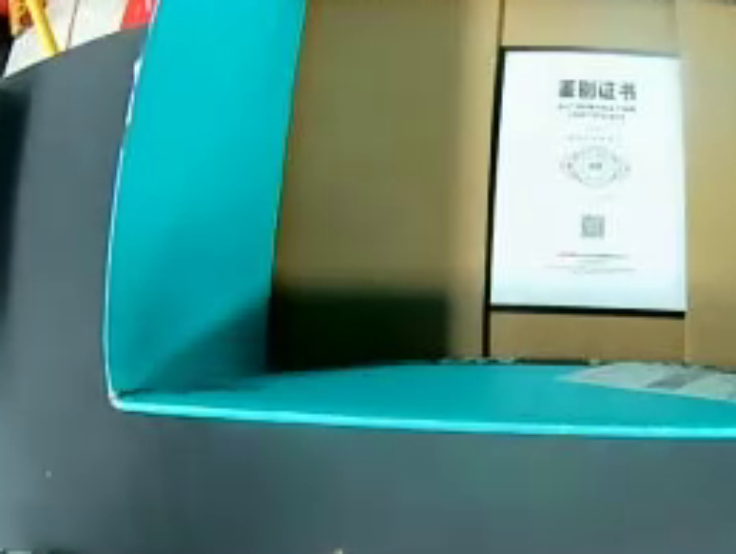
How far into the scene is the shoebox located at [209, 167], counting from the camera (cm)?
31.7 centimetres
Could you estimate how far the point at [195, 466] is from the camera (cm)?
40.3 centimetres
How much distance separates the camera from the point at [432, 315] (cm)?
35.7 centimetres
